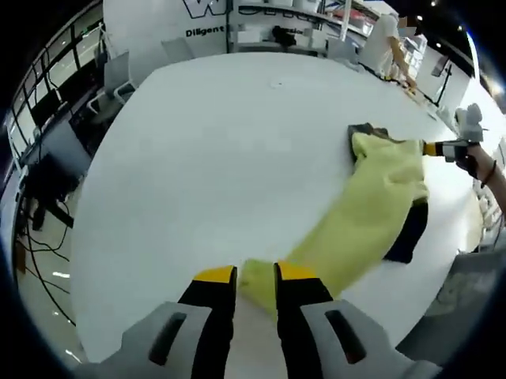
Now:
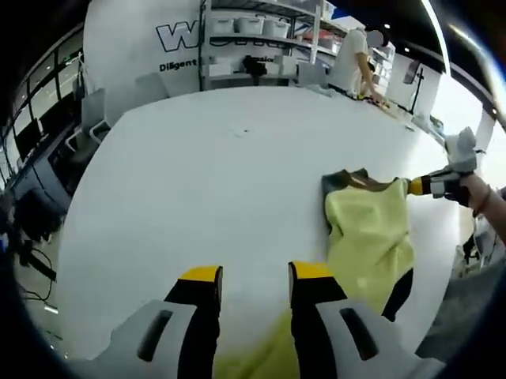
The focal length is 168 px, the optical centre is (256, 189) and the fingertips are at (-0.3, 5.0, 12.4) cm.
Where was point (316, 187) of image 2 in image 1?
[343, 133]
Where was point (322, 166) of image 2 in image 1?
[349, 120]
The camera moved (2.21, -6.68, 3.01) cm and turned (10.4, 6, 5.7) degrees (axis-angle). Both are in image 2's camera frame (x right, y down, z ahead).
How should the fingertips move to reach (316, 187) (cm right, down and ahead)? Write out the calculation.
In image 1: (343, 133)
Lens distortion: too large to triangulate
Depth ≈ 27.8 cm
Right of the camera ≈ 10.4 cm
Down from the camera ≈ -0.3 cm
From the fingertips = (right, down, depth) - fingertips = (10.4, -0.3, 27.8) - (-0.3, 5.0, 12.4) = (10.7, -5.3, 15.4) cm
Would the fingertips close on that exact spot? no
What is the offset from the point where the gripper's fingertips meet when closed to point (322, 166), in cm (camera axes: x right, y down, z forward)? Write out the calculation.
In image 1: (349, 120)
Lens distortion: too large to triangulate
Depth ≈ 32.3 cm
Right of the camera ≈ 13.6 cm
Down from the camera ≈ -4.6 cm
From the fingertips = (right, down, depth) - fingertips = (13.6, -4.6, 32.3) - (-0.3, 5.0, 12.4) = (13.9, -9.6, 19.9) cm
Would the fingertips close on that exact spot? no
